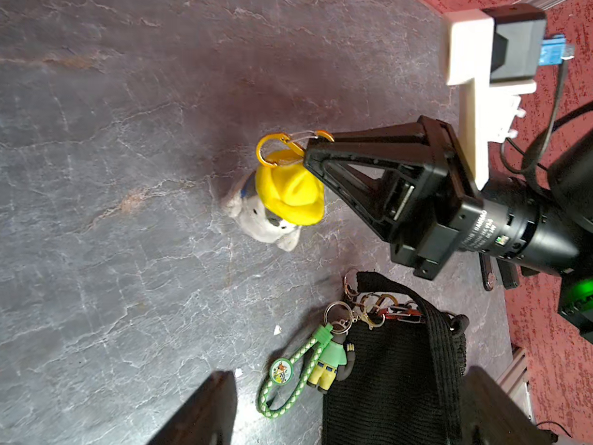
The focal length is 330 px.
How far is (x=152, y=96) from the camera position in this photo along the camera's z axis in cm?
28.3

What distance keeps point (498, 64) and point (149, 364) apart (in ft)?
0.97

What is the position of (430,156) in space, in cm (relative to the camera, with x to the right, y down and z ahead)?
(8.0, -3.7, 18.4)

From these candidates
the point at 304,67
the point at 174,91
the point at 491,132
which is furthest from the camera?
the point at 304,67

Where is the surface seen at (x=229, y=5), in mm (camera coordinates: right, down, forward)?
(-65, -206, 331)

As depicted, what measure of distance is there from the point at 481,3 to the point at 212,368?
2.669ft

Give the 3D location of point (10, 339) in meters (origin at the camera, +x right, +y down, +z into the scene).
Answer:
(-0.167, 0.064, 0.229)

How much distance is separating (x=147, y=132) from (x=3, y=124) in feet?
0.26

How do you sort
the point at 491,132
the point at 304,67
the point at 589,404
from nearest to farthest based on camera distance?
the point at 491,132 → the point at 304,67 → the point at 589,404

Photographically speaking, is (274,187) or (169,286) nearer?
(274,187)

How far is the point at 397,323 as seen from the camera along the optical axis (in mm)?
323

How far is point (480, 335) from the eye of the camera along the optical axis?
60.0 centimetres

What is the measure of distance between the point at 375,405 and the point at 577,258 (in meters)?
0.22

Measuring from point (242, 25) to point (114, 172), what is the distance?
0.19 metres

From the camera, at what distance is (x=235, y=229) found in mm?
317

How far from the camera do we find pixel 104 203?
0.26 metres

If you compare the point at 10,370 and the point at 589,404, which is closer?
the point at 10,370

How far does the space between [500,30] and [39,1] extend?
0.976 ft

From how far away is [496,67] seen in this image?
148mm

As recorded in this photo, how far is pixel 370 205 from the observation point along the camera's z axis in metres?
0.22

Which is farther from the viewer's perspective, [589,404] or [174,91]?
[589,404]

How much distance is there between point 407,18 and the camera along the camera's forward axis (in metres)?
0.54

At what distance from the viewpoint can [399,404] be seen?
310 mm
